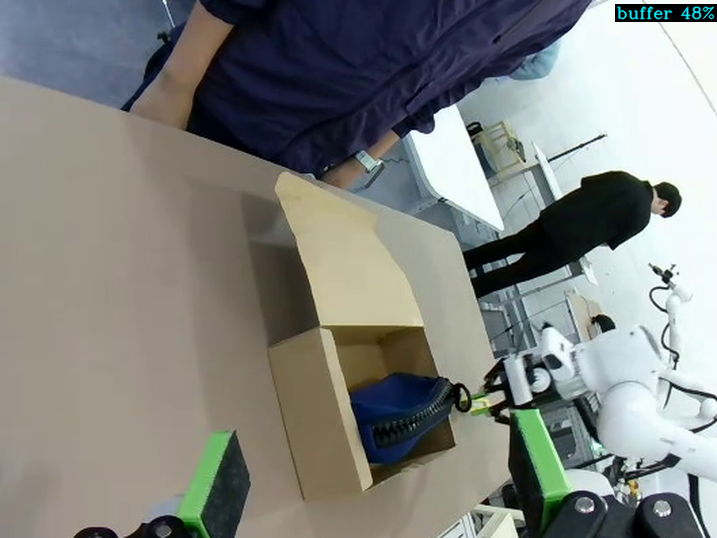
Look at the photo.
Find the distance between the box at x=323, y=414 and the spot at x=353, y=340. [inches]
About 6.9 in apart.

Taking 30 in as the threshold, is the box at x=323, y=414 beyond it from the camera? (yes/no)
No

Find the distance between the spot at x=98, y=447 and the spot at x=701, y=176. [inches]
That's roughly 169.7 in.

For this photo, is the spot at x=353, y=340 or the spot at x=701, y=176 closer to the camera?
The spot at x=353, y=340 is closer.

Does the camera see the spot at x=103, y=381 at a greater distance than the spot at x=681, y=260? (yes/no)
No

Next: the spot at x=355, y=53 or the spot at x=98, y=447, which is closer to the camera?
It's the spot at x=98, y=447.

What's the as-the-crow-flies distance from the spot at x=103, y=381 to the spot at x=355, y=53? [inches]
It comes to 19.2 in.

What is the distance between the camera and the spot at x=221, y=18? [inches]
Approximately 22.1 in.

